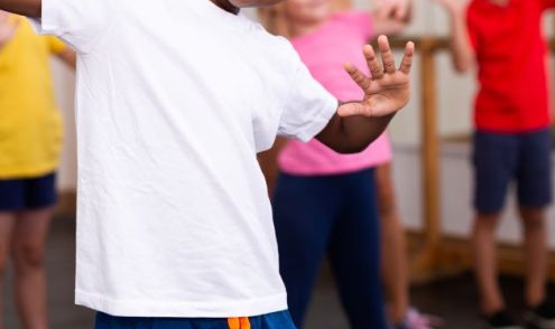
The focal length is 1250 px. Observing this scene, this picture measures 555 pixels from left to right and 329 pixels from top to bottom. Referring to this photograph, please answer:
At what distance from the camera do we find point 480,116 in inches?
165

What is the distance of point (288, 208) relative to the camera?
9.53 feet

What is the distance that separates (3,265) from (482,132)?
5.40 ft

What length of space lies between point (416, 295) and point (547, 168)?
823 mm

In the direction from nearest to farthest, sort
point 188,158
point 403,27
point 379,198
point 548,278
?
point 188,158 → point 403,27 → point 379,198 → point 548,278

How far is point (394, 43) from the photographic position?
5.16m

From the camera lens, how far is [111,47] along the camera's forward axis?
1623 millimetres

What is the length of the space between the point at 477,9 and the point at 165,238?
276 cm

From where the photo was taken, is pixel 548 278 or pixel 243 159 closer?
pixel 243 159

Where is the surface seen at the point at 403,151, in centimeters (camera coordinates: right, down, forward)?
(54, -5, 529)

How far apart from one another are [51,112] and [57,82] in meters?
3.31

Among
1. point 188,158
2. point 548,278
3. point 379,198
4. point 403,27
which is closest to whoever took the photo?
point 188,158

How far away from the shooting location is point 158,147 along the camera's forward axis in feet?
5.32

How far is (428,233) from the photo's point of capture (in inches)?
202

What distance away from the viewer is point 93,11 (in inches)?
63.0

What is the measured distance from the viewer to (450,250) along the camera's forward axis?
5067mm

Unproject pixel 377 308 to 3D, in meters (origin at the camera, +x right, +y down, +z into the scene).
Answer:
(0.24, 0.35, 3.05)

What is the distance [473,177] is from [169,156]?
122 inches

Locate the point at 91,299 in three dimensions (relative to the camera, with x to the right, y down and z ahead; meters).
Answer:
(-0.24, 0.18, 1.65)

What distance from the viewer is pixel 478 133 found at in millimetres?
4204

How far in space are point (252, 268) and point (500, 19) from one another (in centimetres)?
265

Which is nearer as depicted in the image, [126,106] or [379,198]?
[126,106]
